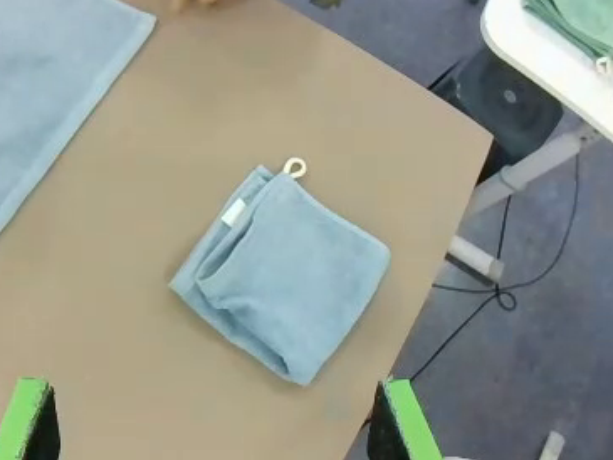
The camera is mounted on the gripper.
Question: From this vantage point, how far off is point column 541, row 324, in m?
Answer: Point column 541, row 324 lies at roughly 1.743 m from the camera.

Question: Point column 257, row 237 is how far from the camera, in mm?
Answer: Point column 257, row 237 appears at a camera distance of 620 mm.

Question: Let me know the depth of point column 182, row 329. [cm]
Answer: From where the picture was taken, point column 182, row 329 is about 60.7 cm away.

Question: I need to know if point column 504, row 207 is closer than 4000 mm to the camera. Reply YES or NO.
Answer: YES

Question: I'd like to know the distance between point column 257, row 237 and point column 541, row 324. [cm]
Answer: Straight-line distance, point column 257, row 237 to point column 541, row 324: 138.8 cm.

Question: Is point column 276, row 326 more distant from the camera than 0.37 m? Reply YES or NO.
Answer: YES

